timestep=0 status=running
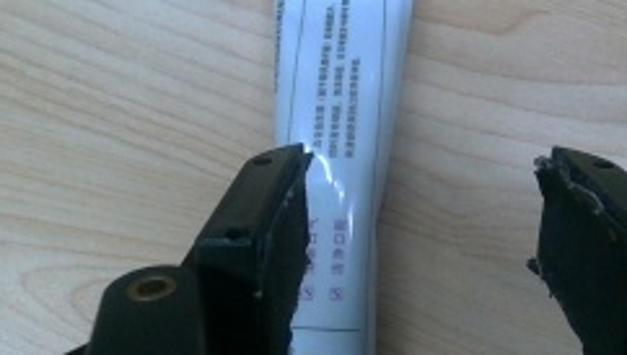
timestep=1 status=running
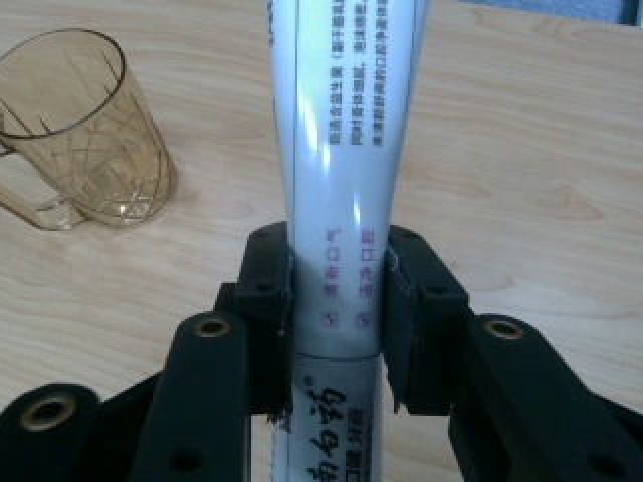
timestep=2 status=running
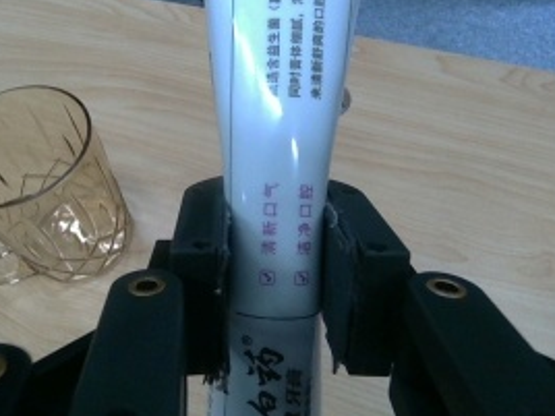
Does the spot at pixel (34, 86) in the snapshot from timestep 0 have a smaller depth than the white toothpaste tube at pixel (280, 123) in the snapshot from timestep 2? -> No
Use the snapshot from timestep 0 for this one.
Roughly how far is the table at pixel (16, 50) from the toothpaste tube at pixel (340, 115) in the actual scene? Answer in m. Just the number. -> 0.109
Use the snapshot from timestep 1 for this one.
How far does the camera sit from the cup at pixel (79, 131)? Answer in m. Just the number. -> 0.204
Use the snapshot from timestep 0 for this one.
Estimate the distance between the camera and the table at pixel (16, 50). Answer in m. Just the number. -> 0.185
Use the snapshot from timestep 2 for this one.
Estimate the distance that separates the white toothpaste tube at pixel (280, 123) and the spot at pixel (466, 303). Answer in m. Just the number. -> 0.043
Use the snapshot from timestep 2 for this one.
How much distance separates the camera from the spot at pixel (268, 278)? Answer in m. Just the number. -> 0.090
